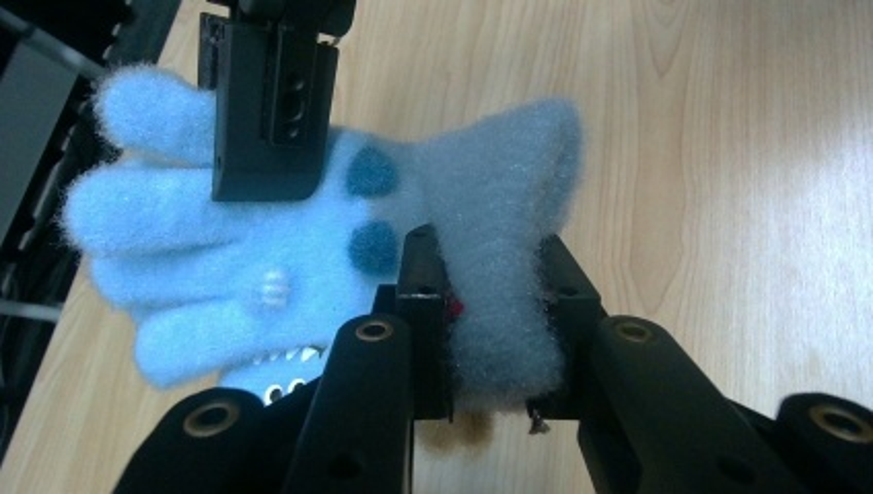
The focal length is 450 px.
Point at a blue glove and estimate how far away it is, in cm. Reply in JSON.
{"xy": [241, 278], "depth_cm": 12.1}
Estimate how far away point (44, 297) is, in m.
1.451
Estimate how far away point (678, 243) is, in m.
0.208
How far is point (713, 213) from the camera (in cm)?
20.6
